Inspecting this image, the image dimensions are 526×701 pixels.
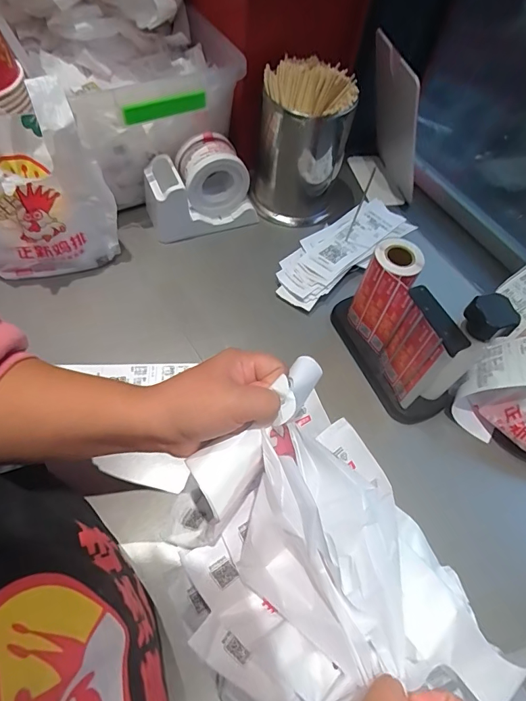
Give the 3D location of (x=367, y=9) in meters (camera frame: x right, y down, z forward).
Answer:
(0.145, -0.473, 0.582)

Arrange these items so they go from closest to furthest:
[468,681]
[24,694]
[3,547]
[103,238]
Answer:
[24,694], [3,547], [468,681], [103,238]

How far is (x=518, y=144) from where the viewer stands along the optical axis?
0.81 metres

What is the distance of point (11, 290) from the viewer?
55.4 cm

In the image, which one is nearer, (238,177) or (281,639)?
(281,639)

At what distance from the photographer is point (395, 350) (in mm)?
469

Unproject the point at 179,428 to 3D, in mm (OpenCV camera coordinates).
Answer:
(-55, 51, 275)

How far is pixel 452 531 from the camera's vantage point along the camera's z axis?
65.2 cm

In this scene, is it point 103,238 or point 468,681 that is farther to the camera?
point 103,238

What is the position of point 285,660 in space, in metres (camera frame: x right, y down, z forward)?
(0.015, 0.204, 0.277)

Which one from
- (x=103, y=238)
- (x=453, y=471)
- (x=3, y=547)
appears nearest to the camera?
(x=3, y=547)

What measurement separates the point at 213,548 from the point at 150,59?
26.13 inches

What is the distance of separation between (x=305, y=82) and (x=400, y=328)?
0.37m

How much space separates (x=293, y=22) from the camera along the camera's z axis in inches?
21.65

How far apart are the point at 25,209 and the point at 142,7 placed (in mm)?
316

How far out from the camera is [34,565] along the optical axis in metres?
0.21

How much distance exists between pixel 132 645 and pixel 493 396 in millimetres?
436

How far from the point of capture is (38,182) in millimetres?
458

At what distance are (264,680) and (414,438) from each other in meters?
0.46

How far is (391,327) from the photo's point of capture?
1.557ft

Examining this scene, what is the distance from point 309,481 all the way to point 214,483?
65 mm

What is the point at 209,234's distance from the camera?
0.62 meters
